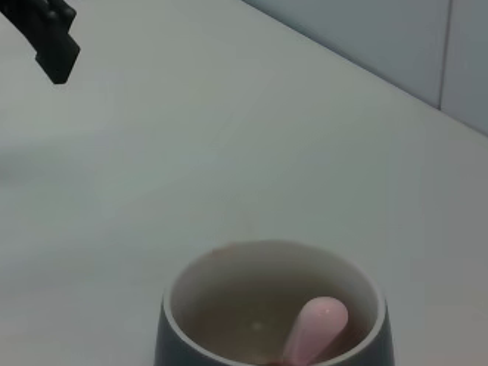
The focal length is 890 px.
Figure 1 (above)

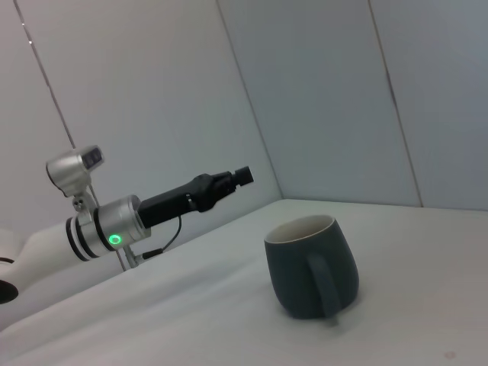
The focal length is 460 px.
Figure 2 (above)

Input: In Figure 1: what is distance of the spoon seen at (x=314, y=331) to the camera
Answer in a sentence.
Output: As far as I can tell, the spoon seen at (x=314, y=331) is 11 in from the camera.
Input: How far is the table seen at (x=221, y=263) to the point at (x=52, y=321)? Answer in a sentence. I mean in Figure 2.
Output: The vector from the table seen at (x=221, y=263) to the point at (x=52, y=321) has a length of 11 in.
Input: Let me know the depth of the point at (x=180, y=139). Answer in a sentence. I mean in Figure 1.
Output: As far as I can tell, the point at (x=180, y=139) is 24 in from the camera.
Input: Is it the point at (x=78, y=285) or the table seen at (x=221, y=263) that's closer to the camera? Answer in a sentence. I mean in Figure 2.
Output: Of the point at (x=78, y=285) and the table seen at (x=221, y=263), nearest the camera position is the table seen at (x=221, y=263).
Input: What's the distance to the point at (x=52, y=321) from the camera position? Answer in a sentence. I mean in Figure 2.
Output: Relative to the camera, the point at (x=52, y=321) sits at a depth of 29 in.
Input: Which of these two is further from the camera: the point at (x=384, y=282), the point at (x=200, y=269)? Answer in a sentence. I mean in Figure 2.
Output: Between the point at (x=384, y=282) and the point at (x=200, y=269), the more distant from the lens is the point at (x=200, y=269).
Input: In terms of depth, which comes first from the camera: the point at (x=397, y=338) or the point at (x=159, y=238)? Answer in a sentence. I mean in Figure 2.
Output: Between the point at (x=397, y=338) and the point at (x=159, y=238), the one more in the foreground is the point at (x=397, y=338).
